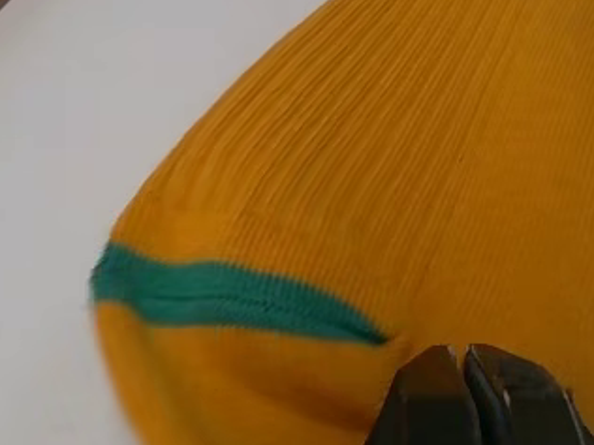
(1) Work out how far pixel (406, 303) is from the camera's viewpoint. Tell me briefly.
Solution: 4.0 in from the camera.
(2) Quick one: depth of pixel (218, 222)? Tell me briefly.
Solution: About 4.3 in from the camera.
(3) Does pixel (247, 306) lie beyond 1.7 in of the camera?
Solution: Yes.
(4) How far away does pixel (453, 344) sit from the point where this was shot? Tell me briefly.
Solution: 3.9 in, roughly.
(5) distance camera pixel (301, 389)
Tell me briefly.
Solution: About 3.7 in.
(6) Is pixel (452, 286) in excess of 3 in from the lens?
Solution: Yes.
